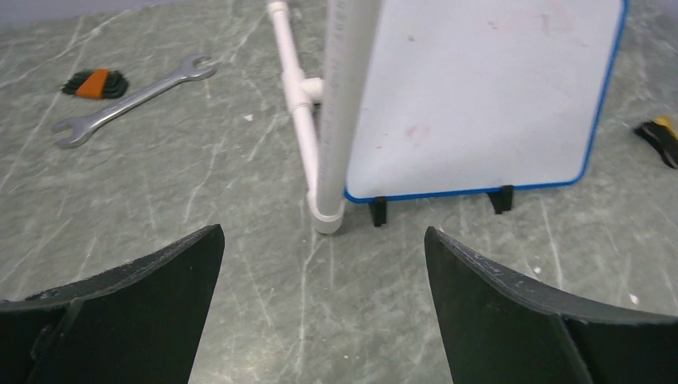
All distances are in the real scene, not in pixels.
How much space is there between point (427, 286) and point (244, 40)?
0.44 metres

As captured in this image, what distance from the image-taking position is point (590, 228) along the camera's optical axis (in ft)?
1.36

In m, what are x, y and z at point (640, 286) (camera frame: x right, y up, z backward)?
(0.342, -0.104, -0.385)

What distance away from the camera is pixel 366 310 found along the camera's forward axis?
1.164ft

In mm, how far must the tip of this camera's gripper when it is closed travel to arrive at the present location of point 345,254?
238

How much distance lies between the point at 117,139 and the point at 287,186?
22.6cm

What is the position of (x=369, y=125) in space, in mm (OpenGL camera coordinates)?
(33, 72, -359)

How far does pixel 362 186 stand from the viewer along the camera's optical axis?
38.3 centimetres

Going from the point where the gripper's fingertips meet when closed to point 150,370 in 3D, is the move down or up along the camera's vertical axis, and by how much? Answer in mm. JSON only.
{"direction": "down", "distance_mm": 30}

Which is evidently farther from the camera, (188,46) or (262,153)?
(188,46)

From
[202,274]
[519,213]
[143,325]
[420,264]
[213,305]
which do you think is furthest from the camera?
[519,213]

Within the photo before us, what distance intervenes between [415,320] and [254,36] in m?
0.47

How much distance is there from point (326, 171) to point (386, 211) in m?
0.13

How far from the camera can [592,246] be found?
1.325ft

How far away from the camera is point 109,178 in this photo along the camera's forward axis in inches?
16.04

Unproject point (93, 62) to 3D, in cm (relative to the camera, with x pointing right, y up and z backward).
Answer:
(-35.1, 18.9, -49.1)

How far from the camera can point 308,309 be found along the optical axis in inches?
13.87

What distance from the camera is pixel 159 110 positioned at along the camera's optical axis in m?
0.46

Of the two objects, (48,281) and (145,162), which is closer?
(48,281)

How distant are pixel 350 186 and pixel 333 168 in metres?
0.11

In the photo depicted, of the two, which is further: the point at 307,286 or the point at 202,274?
the point at 307,286

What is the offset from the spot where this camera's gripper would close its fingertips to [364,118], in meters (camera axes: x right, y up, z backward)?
(0.034, 0.096, -0.207)

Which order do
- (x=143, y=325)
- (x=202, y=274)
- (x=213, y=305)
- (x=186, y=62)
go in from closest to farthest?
1. (x=143, y=325)
2. (x=202, y=274)
3. (x=213, y=305)
4. (x=186, y=62)

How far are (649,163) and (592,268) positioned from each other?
0.662 feet

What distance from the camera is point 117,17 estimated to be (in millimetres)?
538

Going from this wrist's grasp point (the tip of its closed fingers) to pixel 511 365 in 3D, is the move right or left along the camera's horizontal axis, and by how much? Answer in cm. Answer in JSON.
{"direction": "right", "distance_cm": 4.4}

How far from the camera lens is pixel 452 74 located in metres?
0.35
